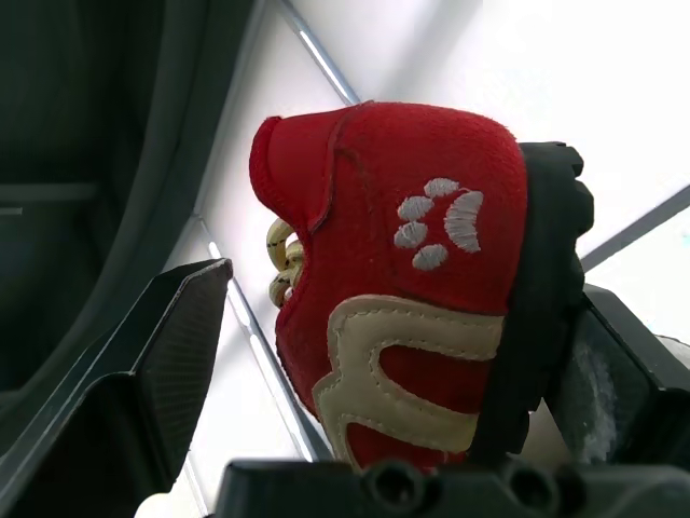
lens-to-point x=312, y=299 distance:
8.6 cm
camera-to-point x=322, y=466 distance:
5.2 cm
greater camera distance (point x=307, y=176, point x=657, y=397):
point x=307, y=176
